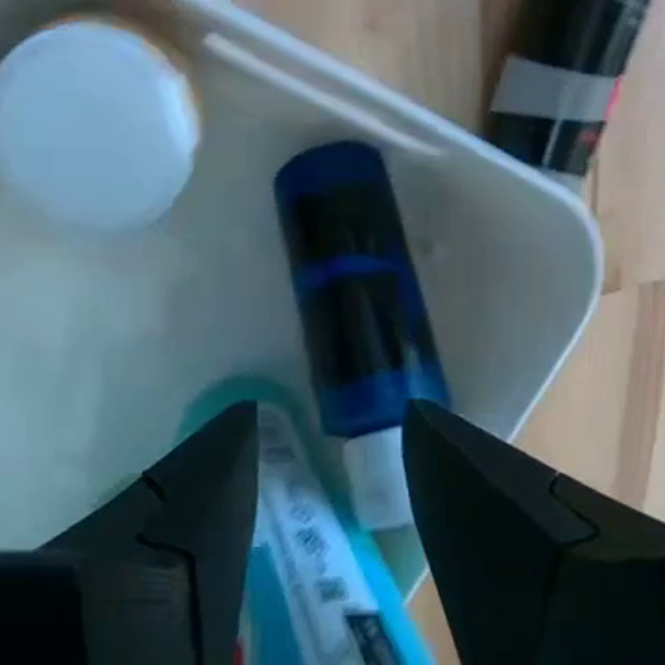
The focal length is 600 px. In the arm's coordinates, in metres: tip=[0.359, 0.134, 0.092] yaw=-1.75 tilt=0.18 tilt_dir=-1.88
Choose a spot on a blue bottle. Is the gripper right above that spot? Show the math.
Blue bottle: at (355, 314)
Going straight down, the gripper lands at: (289, 318)
Offset right in the picture ~ 0.014 m
Offset up in the picture ~ 0.005 m
Picture right, in the arm's axes = (cos(yaw), sin(yaw)) = (cos(-1.75), sin(-1.75)) = (-0.178, -0.984)
Picture up, in the arm's axes = (-sin(yaw), cos(yaw)) = (0.984, -0.178)
Move = offset right * picture right + offset up * picture up = 0.014 * (-0.178, -0.984) + 0.005 * (0.984, -0.178) = (0.002, -0.015) m
Goal = tip + move = (0.359, 0.134) + (0.002, -0.015) = (0.361, 0.119) m
Length of the move = sqrt(0.002**2 + (-0.015)**2) = 0.015 m
Lined up (within 0.02 m)? 0.015 < 0.02, so yes
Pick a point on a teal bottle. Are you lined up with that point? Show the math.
Teal bottle: at (300, 499)
Going straight down, the gripper lands at: (289, 318)
Offset right in the picture ~ -0.004 m
Offset up in the picture ~ -0.034 m
Picture right, in the arm's axes = (cos(yaw), sin(yaw)) = (cos(-1.75), sin(-1.75)) = (-0.178, -0.984)
Picture up, in the arm's axes = (-sin(yaw), cos(yaw)) = (0.984, -0.178)
Move = offset right * picture right + offset up * picture up = -0.004 * (-0.178, -0.984) + (-0.034) * (0.984, -0.178) = (-0.033, 0.010) m
Goal = tip + move = (0.359, 0.134) + (-0.033, 0.010) = (0.326, 0.144) m
Length of the move = sqrt((-0.033)**2 + 0.010**2) = 0.034 m
Lined up (within 0.02 m)? 0.034 >= 0.02, so no
